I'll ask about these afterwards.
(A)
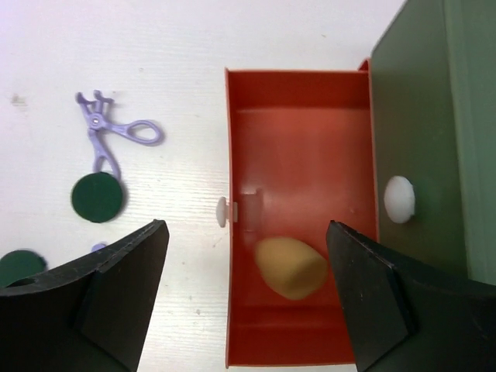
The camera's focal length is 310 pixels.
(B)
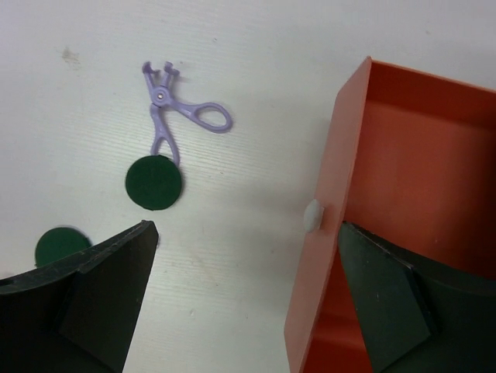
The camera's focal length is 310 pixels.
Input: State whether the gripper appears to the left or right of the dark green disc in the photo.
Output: Right.
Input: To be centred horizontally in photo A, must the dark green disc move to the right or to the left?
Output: Right.
